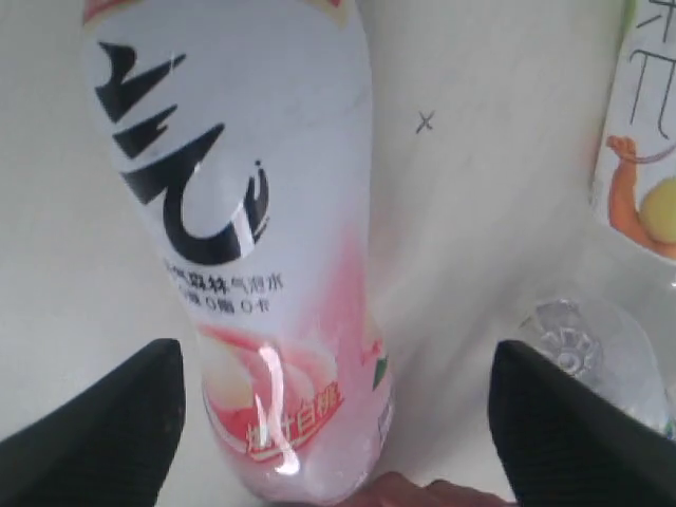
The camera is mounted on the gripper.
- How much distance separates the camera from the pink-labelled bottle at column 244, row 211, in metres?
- 0.115 m.
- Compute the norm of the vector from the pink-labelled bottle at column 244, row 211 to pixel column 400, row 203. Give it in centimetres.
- 10.7 cm.
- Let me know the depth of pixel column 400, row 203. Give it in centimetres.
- 21.1 cm.
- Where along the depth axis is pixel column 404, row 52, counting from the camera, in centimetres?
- 18.1 cm.
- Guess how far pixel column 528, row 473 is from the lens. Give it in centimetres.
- 9.6 cm.
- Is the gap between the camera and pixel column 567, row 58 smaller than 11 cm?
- No.
